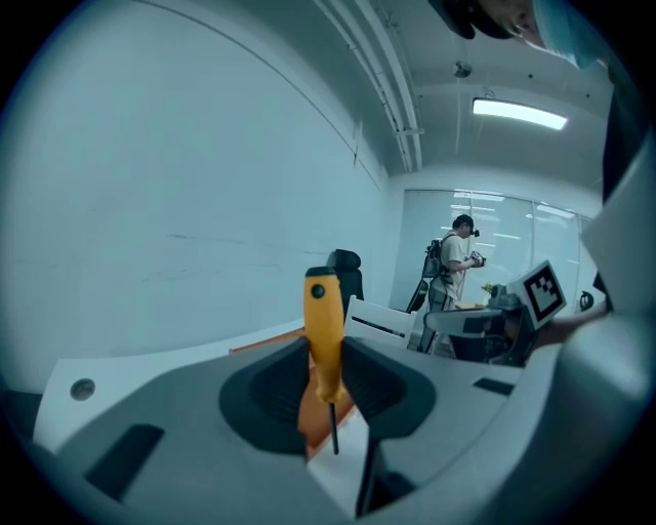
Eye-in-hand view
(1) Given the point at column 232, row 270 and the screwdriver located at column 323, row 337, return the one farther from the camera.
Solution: The point at column 232, row 270.
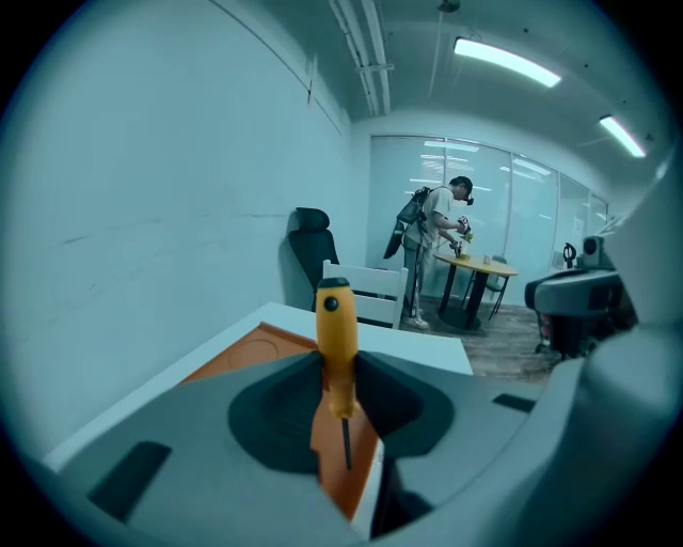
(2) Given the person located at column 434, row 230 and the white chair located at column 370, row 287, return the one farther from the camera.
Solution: The person.
